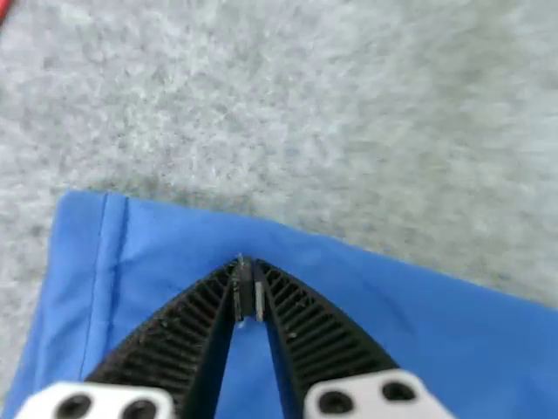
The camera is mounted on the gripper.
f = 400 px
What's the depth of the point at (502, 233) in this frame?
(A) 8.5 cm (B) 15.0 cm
B
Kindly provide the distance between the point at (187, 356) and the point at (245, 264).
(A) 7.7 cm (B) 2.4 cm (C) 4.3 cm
C
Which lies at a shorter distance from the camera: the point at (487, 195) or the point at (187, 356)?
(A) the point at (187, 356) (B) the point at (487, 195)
A
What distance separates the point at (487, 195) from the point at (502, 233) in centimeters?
1.6 cm
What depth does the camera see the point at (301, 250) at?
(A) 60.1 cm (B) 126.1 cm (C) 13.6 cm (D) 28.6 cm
C
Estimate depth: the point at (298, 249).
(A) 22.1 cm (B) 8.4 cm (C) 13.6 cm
C
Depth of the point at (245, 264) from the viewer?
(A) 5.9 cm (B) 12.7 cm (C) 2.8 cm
B
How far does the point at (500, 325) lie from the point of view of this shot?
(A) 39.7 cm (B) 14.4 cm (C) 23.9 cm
B
